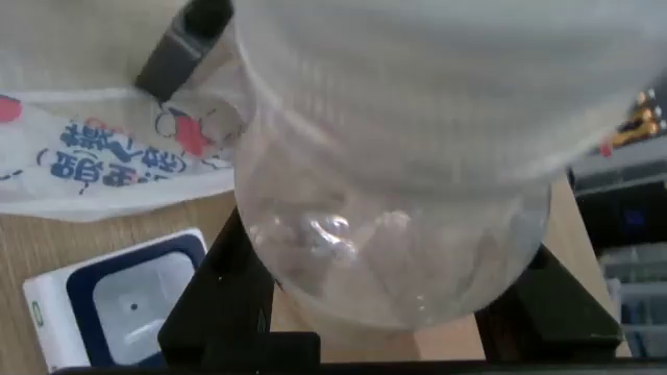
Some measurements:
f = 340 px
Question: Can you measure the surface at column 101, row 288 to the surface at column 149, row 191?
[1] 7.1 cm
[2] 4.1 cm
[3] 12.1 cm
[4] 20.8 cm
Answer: [1]

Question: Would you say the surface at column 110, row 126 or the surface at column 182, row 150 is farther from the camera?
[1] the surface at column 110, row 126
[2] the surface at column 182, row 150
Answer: [2]

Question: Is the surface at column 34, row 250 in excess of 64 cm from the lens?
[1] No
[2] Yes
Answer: [1]

